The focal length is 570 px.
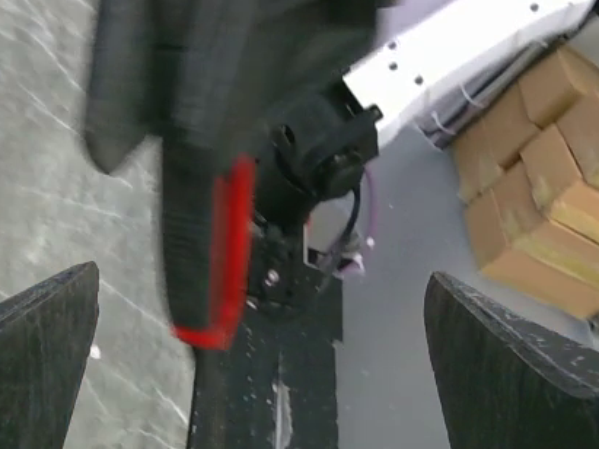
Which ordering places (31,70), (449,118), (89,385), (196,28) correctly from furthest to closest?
(449,118)
(31,70)
(89,385)
(196,28)

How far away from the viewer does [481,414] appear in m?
0.107

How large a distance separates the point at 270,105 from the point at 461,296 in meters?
0.067

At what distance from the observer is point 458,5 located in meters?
0.433

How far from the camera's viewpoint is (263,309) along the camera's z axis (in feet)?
1.529

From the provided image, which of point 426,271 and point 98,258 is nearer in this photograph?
point 98,258

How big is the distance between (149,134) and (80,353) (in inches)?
2.19

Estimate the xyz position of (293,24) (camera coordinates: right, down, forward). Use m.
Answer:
(-0.002, -0.053, 0.150)

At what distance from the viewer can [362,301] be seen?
536 mm

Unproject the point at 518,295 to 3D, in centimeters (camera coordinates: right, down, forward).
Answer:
(25.4, 8.2, 67.3)

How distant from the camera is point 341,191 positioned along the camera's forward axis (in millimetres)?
456

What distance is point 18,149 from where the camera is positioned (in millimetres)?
435

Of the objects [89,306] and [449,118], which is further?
[449,118]

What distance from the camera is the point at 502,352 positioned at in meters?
0.097

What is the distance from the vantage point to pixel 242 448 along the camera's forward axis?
39.0cm

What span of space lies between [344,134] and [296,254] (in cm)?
13.5

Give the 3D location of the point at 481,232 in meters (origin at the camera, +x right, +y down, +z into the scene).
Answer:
(0.214, 0.009, 0.678)

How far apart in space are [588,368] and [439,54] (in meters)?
0.379

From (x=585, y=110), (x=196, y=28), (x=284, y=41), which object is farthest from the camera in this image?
(x=585, y=110)

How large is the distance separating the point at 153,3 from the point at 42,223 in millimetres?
333

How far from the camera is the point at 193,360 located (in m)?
0.411

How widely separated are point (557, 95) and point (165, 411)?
0.534 m
